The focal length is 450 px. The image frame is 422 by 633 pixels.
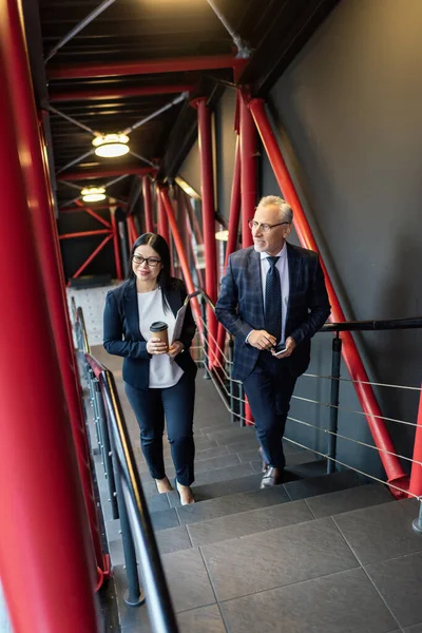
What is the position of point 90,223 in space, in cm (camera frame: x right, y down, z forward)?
(-428, -331, 1589)

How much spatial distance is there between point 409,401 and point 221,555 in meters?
1.27

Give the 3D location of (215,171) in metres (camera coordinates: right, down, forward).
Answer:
(0.06, -1.71, 5.27)

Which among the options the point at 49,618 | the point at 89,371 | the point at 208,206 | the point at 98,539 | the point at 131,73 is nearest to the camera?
the point at 49,618

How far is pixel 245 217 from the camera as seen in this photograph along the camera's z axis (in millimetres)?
3938

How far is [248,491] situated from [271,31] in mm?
3079

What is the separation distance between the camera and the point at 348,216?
2723 millimetres

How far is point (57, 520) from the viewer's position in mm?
897

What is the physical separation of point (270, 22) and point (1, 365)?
11.3 feet

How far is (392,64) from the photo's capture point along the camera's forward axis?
2.19m

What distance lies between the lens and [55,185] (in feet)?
28.2

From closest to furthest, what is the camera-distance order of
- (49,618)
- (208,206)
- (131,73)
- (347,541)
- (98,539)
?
(49,618) → (347,541) → (98,539) → (131,73) → (208,206)

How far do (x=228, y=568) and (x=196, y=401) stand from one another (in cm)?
312

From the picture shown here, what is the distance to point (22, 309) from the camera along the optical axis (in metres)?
0.80

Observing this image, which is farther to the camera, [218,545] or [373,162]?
[373,162]

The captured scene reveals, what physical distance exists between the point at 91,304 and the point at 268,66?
1122 centimetres

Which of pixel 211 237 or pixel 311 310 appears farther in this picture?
pixel 211 237

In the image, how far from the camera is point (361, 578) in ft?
5.30

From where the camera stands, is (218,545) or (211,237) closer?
(218,545)

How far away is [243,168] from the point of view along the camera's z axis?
3.85 m

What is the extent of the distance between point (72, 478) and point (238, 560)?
1093 millimetres

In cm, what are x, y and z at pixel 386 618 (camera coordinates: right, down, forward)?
(57, 99, 146)

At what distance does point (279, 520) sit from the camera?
203 centimetres
